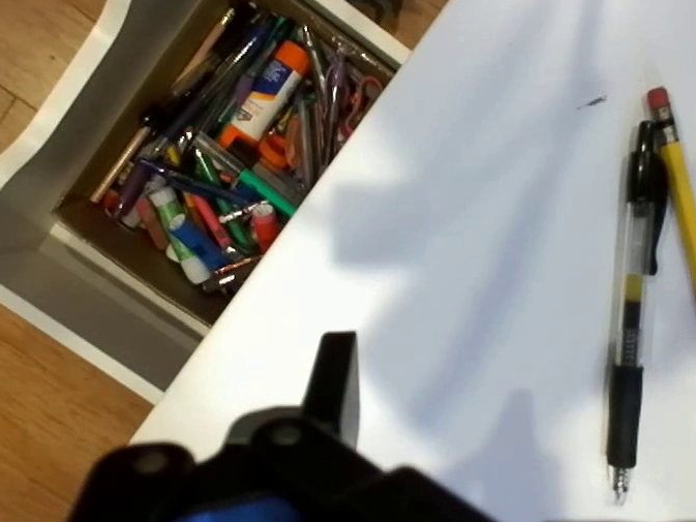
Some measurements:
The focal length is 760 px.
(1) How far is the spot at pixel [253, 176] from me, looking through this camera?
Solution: 62.0 centimeters
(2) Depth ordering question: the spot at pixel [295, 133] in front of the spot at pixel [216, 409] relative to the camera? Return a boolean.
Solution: False
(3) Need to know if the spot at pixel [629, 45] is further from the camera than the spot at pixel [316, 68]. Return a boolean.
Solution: False
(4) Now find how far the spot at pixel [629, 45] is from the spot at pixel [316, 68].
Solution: 37.6 centimeters
